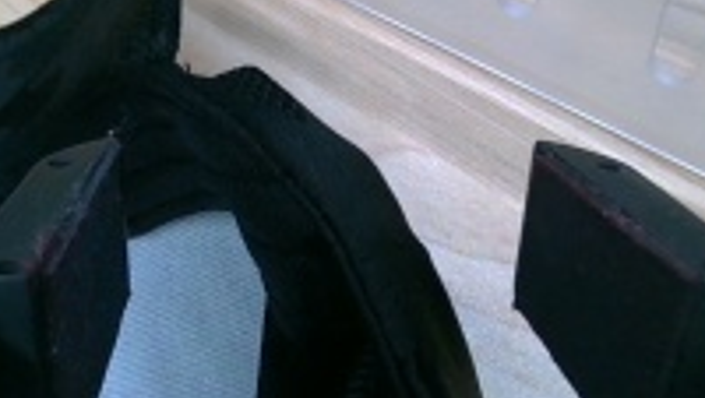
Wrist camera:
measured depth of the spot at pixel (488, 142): 21 centimetres
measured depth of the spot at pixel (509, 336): 18 centimetres
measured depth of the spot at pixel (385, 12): 23 centimetres
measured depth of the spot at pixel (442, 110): 21 centimetres
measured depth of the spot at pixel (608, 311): 9 centimetres
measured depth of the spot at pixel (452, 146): 21 centimetres
